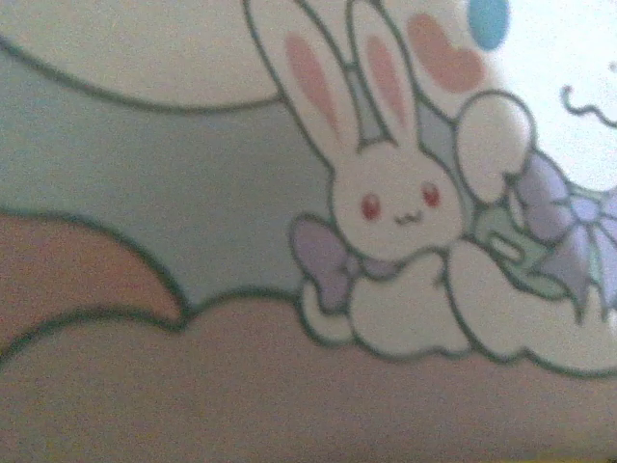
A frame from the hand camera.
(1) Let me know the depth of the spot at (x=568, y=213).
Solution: roughly 0.042 m
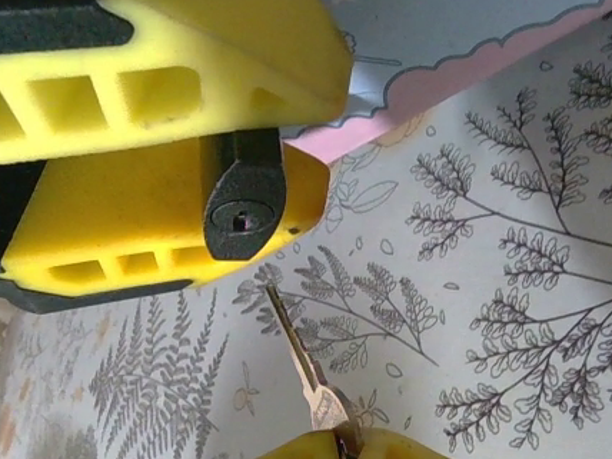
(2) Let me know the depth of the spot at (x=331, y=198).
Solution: roughly 0.196 m
